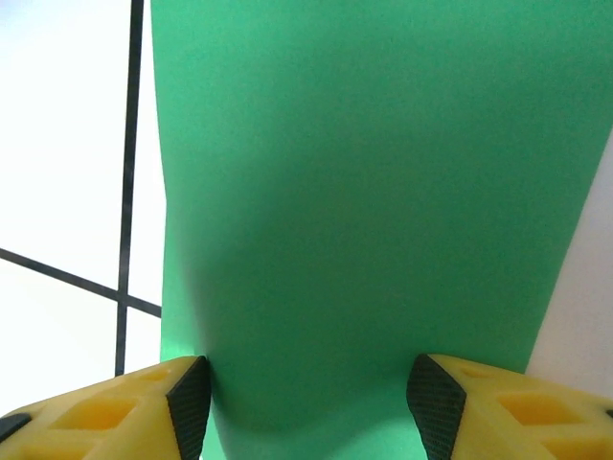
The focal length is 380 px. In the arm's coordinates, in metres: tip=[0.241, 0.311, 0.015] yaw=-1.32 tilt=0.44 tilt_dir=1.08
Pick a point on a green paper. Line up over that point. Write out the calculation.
Green paper: at (381, 163)
Where the gripper would land: (318, 367)
Offset right in the picture ≈ 0.015 m
Offset up in the picture ≈ 0.050 m
Picture right, in the arm's axes = (cos(yaw), sin(yaw)) = (cos(-1.32), sin(-1.32)) = (0.248, -0.969)
Picture up, in the arm's axes = (-sin(yaw), cos(yaw)) = (0.969, 0.248)
Move = offset right × picture right + offset up × picture up = 0.015 × (0.248, -0.969) + 0.050 × (0.969, 0.248) = (0.052, -0.002) m
New position = tip + move = (0.241, 0.311) + (0.052, -0.002) = (0.293, 0.309) m
Distance to move = √(0.052² + (-0.002)²) = 0.052 m
Lined up before the move (within 0.02 m)? 0.052 ≥ 0.02, so no
